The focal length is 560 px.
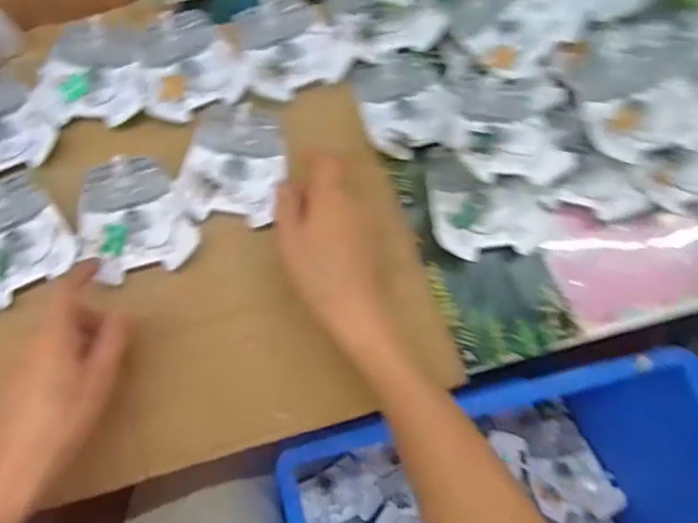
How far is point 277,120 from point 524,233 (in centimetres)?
23.9

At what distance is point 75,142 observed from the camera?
1.476 feet

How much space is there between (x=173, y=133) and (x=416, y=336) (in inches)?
10.89

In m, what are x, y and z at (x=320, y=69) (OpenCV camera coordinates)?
(-0.028, -0.182, 0.515)

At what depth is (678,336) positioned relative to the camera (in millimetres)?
781

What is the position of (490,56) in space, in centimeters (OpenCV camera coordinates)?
(12.5, -19.1, 53.4)

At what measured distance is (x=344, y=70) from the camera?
0.516m

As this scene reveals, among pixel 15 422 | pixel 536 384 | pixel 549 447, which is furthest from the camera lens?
pixel 549 447

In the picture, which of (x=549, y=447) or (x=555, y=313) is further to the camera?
(x=549, y=447)

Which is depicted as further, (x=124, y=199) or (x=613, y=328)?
(x=613, y=328)

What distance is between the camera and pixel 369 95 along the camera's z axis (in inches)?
21.32

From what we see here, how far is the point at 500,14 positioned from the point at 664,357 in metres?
0.361

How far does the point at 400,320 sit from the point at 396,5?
0.306 meters

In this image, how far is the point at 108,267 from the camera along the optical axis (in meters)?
0.436

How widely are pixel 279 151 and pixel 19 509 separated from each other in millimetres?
340

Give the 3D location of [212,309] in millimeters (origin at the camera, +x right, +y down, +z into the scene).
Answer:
(-117, 40, 459)

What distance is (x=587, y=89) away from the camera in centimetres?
56.9

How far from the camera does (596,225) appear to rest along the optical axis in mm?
561

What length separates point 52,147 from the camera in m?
0.451

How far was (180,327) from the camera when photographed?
1.480 ft

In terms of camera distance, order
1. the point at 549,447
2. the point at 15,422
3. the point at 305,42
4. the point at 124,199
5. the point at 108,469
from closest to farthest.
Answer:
the point at 15,422
the point at 108,469
the point at 124,199
the point at 305,42
the point at 549,447

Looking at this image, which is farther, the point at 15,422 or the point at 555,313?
the point at 555,313

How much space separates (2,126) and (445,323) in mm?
434
